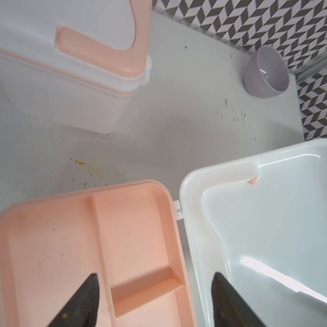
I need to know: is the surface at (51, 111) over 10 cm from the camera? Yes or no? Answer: Yes.
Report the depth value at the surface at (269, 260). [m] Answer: 0.191 m.
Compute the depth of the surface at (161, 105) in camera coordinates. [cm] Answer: 39.2 cm.
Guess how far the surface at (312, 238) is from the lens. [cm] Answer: 18.5 cm.
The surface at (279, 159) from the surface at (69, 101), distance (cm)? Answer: 23.3 cm.
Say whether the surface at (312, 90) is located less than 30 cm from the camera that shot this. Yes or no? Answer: No.
